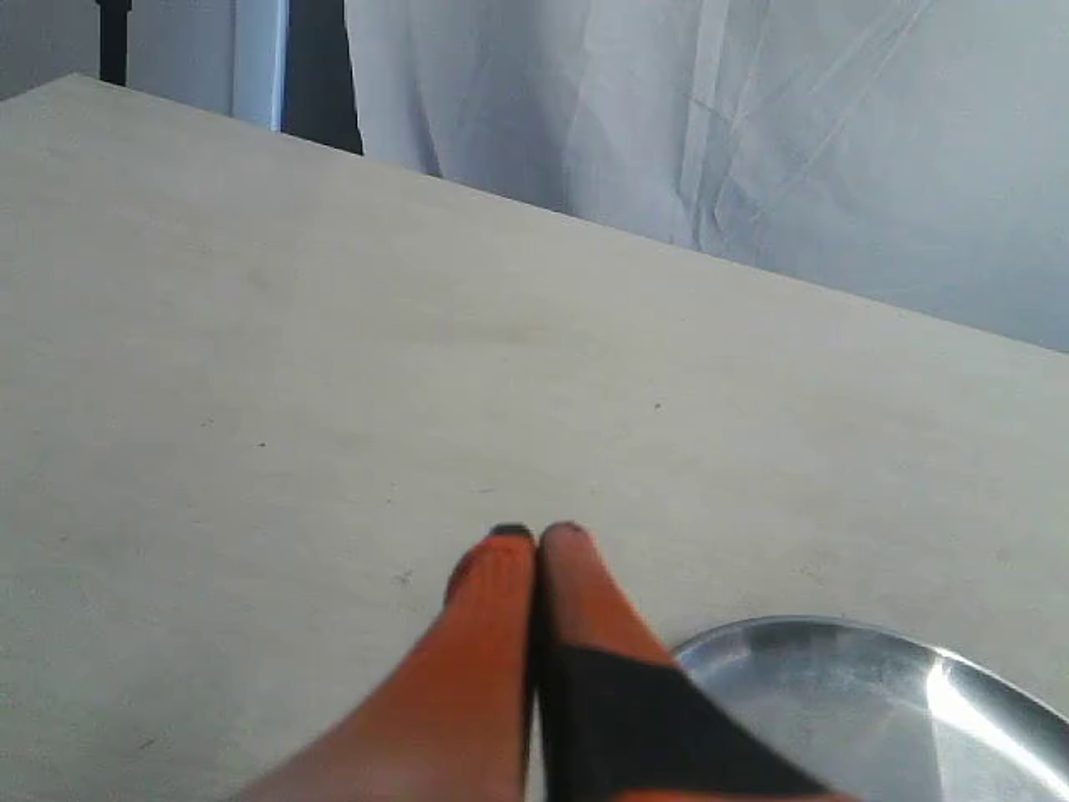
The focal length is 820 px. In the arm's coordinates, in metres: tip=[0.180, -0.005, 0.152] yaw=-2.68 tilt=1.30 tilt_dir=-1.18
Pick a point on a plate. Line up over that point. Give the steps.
Plate: pixel (867, 685)
Spot straight below the gripper: below the image
Error right in the image ≈ 0.173 m
Error up in the image ≈ 0.108 m
Image right, in the arm's axes = (cos(yaw), sin(yaw)) = (cos(-2.68), sin(-2.68)) = (-0.895, -0.445)
Image up, in the arm's axes = (-sin(yaw), cos(yaw)) = (0.445, -0.895)
Move = error right × image right + error up × image up = 0.173 × (-0.895, -0.445) + 0.108 × (0.445, -0.895) = (-0.107, -0.174) m
Target = tip + move = (0.180, -0.005) + (-0.107, -0.174) = (0.073, -0.179) m
Length of the move = √((-0.107)² + (-0.174)²) = 0.204 m
Lined up already (within 0.02 m)? 0.204 ≥ 0.02, so no
